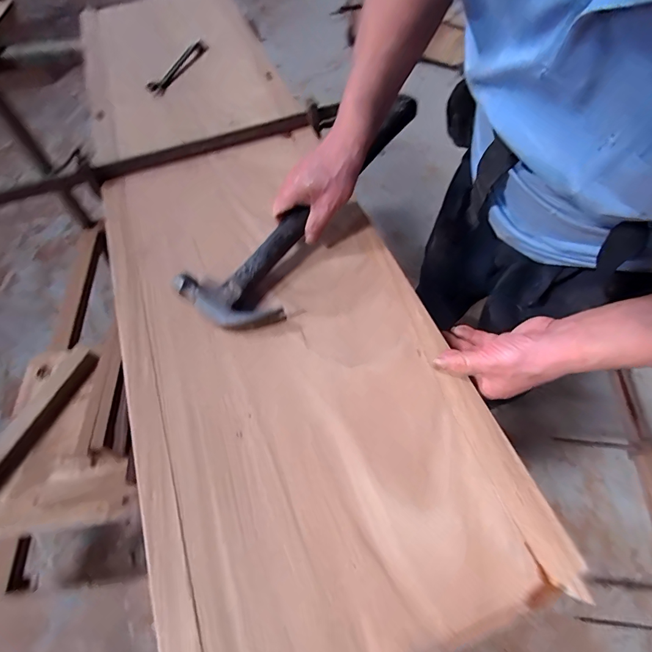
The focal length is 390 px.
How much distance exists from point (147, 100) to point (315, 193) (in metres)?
0.473

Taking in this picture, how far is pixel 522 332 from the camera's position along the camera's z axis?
0.390 m

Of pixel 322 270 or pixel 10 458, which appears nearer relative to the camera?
pixel 322 270

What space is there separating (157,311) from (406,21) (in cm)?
40.9

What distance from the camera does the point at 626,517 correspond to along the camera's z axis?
3.295 ft

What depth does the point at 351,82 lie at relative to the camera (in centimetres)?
41.2

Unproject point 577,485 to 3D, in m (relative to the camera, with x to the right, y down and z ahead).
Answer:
(0.671, 0.425, 1.034)

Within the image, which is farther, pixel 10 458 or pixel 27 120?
pixel 27 120

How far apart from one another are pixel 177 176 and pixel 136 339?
293 millimetres

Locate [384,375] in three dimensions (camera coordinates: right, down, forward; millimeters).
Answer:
(64, 54, 422)

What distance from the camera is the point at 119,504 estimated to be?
860mm

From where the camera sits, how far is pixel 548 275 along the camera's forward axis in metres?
0.497

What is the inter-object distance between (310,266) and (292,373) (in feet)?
0.490

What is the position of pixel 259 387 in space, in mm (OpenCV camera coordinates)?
(-71, 67, 418)

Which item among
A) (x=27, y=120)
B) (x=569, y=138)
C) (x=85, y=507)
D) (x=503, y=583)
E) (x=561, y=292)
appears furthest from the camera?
(x=27, y=120)

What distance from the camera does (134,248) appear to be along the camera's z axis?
529 mm

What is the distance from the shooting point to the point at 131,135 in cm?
68.3

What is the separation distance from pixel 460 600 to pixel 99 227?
4.656 ft

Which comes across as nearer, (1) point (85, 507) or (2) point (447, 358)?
(2) point (447, 358)

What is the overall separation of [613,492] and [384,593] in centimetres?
104.1

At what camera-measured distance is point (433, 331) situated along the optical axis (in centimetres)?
43.7

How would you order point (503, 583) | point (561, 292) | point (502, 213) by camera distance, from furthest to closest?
point (561, 292) > point (502, 213) > point (503, 583)

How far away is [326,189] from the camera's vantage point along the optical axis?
0.445m
